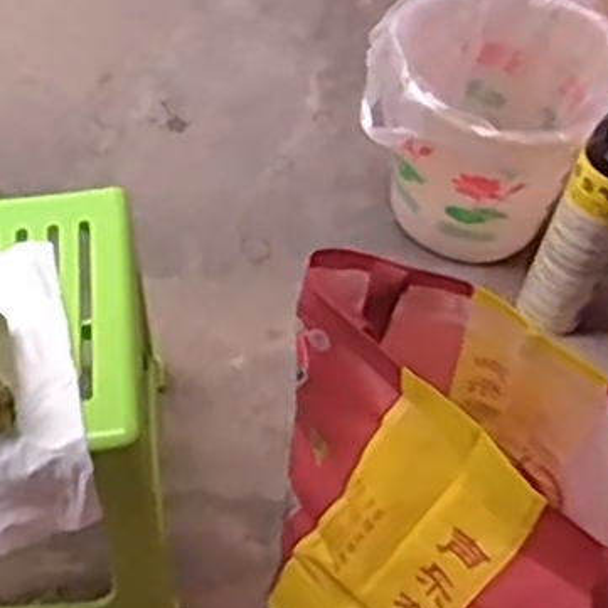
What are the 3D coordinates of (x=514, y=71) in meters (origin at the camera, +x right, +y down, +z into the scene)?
(0.224, -0.251, 1.209)

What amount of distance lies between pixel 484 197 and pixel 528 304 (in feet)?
0.410

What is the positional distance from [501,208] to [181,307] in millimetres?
344

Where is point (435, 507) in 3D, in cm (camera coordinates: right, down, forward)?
(9.1, 14.5, 83.0)

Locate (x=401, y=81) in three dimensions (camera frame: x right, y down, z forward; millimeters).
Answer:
(93, -215, 1068)

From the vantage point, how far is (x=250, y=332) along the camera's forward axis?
115.3 centimetres

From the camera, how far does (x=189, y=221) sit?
122.8 centimetres

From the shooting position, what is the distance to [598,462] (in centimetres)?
84.7

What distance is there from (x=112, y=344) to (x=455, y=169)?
1.497 feet

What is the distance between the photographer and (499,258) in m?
1.222

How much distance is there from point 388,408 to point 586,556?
0.565 ft

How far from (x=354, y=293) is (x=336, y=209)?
407 millimetres

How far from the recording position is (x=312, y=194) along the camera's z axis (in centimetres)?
125.6

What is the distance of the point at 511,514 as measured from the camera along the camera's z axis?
2.587 feet

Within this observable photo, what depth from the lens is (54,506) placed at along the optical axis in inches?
30.11

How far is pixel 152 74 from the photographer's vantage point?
1.358m

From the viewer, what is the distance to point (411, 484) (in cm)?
83.6
